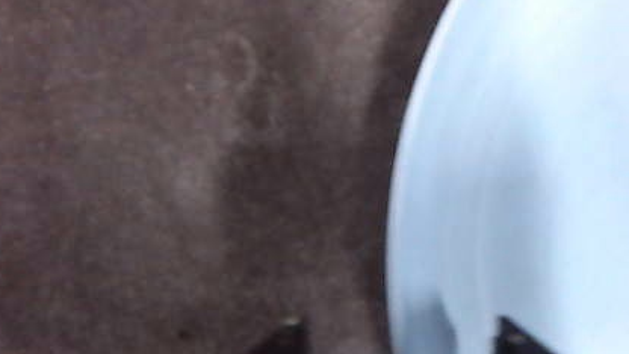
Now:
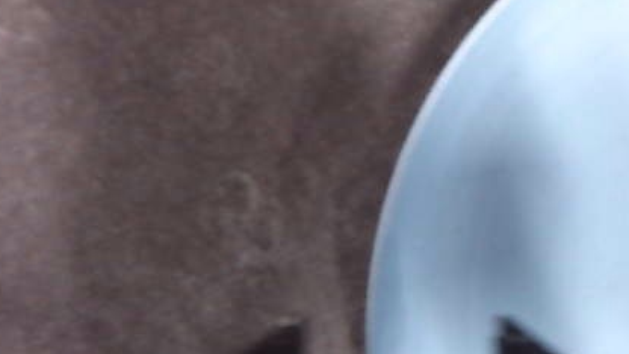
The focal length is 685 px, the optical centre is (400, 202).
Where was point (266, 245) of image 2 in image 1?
[261, 123]
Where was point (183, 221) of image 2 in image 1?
[168, 80]
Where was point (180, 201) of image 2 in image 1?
[167, 57]
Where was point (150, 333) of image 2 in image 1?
[112, 202]
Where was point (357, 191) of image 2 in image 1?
[369, 79]
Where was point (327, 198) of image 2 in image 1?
[335, 82]
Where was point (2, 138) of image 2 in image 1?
out of view
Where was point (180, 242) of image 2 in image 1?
[161, 104]
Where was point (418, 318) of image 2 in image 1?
[426, 220]
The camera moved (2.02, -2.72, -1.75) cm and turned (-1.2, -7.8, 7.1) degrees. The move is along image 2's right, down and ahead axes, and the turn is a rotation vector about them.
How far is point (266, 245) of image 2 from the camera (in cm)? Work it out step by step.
In image 1: (261, 123)
Lens distortion: small
With the camera's turn undone = (261, 123) rotated by (1.2, 7.8, -7.1) degrees = (346, 122)
Shift in y = 122 − 245 = -123 px
Pixels from centre = 122 − 202 = -80 px
Depth = (focal length × move down − pixels from centre × move ahead) / shift = (685 × (-2.72) − (-80) × (-1.75)) / (-123) = (-1863.2 − 140) / (-123) = -2003.2 / (-123) = 16.3 cm
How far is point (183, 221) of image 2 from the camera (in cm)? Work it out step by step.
In image 1: (168, 80)
Lens distortion: small
With the camera's turn undone = (168, 80) rotated by (1.2, 7.8, -7.1) degrees = (254, 93)
Shift in y = 93 − 221 = -128 px
Pixels from centre = 93 − 202 = -109 px
Depth = (focal length × move down − pixels from centre × move ahead) / shift = (685 × (-2.72) − (-109) × (-1.75)) / (-128) = (-1863.2 − 190.75) / (-128) = -2053.95 / (-128) = 16.0 cm
